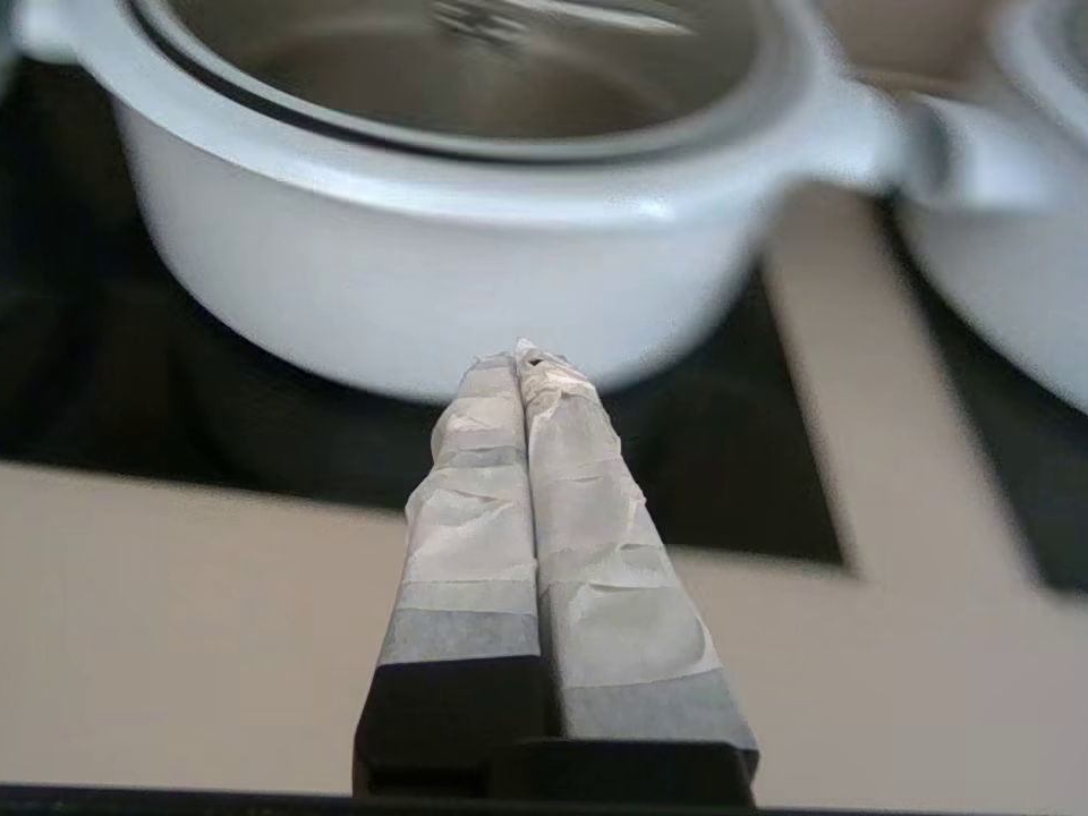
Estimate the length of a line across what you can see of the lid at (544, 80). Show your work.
Physical size ≈ 22.5 cm
Edges: (200, 80), (759, 80)
Apparent size = 759 - 200 = 559 px
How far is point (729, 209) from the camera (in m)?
0.268
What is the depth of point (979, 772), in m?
0.250
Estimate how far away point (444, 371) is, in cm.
29.6
